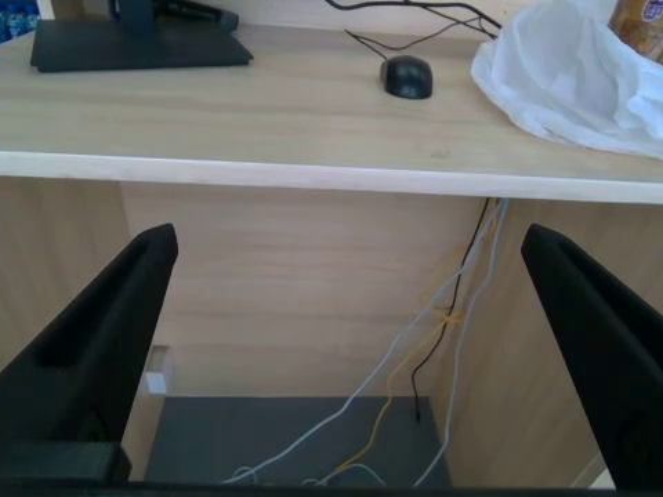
Give me the direct distance from pixel [334, 254] to pixel [470, 378]. Use metres. Leave out the unit. -> 0.424
How far does the camera sit from pixel [636, 280]? Use metres. Leave out the unit. -> 0.584
Say the depth of pixel [14, 438]. Use metres. Leave out the unit. -> 0.064
what is distance between pixel [438, 28] and pixel [575, 336]
Use metres. Leave out the unit. -> 0.731
Need the closer of pixel [575, 336] and pixel [412, 367] to the camera. -> pixel [575, 336]
